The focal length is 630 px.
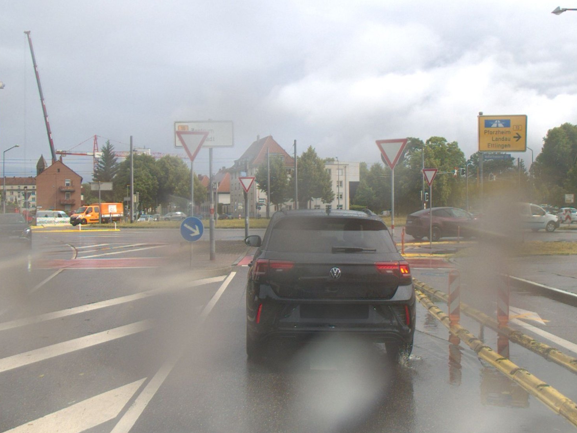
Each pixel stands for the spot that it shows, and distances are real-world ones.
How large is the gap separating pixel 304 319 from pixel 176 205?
32.4 feet

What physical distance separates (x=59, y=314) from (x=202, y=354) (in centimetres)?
490

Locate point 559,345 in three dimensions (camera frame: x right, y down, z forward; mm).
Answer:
(3010, 1366, 7022)

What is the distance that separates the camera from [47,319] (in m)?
9.38

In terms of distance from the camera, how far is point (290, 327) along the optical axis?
20.0 feet

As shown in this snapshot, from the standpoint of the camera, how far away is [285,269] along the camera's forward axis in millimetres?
6121

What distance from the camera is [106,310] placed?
10.0m

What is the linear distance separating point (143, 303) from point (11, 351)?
348 centimetres

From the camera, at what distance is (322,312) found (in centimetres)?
609

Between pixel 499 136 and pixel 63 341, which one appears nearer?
pixel 63 341

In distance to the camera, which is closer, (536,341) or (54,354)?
(54,354)

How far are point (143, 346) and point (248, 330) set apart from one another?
1.74 metres

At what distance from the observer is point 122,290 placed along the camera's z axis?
12.7 meters

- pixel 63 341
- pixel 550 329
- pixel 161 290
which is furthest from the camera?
pixel 161 290

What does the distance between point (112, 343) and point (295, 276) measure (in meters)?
2.64

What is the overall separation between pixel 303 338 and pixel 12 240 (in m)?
29.3

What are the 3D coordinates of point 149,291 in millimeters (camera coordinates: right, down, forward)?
(-2674, 1379, 12224)

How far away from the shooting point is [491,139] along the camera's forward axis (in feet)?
64.7

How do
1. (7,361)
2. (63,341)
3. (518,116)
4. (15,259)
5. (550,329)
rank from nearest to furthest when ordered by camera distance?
(7,361), (63,341), (550,329), (518,116), (15,259)

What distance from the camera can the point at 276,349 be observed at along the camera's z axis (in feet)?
19.7

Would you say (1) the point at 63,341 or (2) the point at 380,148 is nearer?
(1) the point at 63,341

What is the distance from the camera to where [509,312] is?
398 inches

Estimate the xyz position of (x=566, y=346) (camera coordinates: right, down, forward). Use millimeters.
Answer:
(3395, 1514, 7728)
